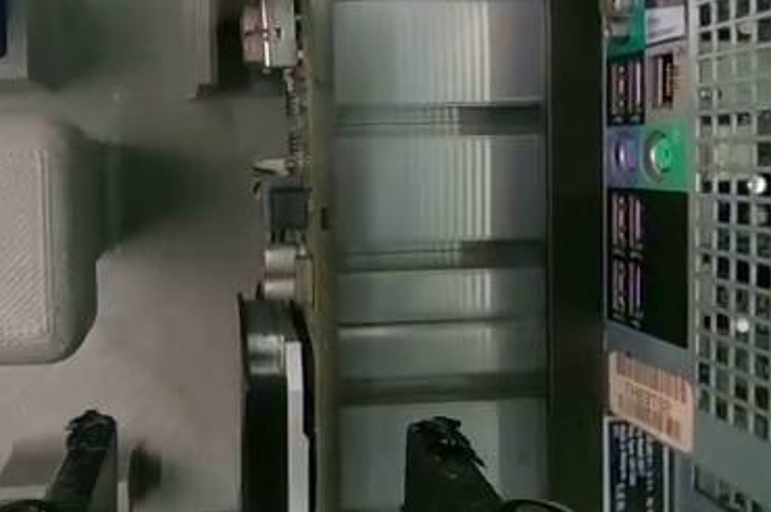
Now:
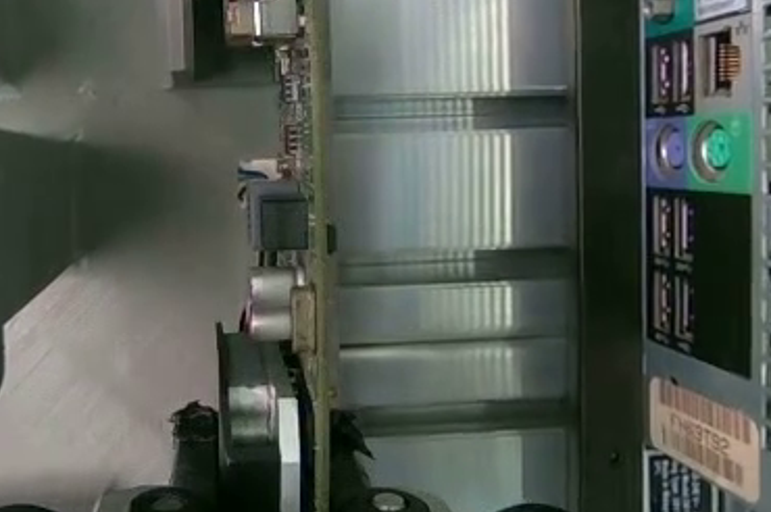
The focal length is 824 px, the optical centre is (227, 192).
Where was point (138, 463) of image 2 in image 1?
[164, 422]
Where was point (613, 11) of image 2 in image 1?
[579, 34]
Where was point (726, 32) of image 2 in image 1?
[669, 54]
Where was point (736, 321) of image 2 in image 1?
[677, 300]
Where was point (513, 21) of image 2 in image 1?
[494, 40]
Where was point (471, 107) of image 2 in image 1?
[457, 115]
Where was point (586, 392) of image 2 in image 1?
[554, 365]
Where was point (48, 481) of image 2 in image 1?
hidden
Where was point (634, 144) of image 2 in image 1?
[597, 149]
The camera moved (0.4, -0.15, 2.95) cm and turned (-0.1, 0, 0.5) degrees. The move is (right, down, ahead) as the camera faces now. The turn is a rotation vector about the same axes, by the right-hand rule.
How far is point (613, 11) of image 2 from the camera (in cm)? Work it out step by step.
Same point in image 1: (579, 34)
Lens distortion: small
With the camera's turn undone = (579, 34) rotated by (0.1, 0, -0.5) degrees = (578, 29)
Disparity in x = 578 − 613 = -35 px
Pixels from centre = 578 − 227 = 351 px
Depth = (focal length × move right − pixels from centre × move ahead) ÷ disparity = (824 × 0.4 − 351 × 2.95) ÷ (-35) = (329.6 − 1035.45) ÷ (-35) = -705.85 ÷ (-35) = 20.2 cm
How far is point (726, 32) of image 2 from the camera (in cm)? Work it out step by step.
Same point in image 1: (669, 54)
Lens distortion: small
With the camera's turn undone = (669, 54) rotated by (0.1, 0, -0.5) degrees = (668, 49)
Disparity in x = 668 − 726 = -58 px
Pixels from centre = 668 − 227 = 441 px
Depth = (focal length × move right − pixels from centre × move ahead) ÷ disparity = (824 × 0.4 − 441 × 2.95) ÷ (-58) = (329.6 − 1300.95) ÷ (-58) = -971.35 ÷ (-58) = 16.7 cm
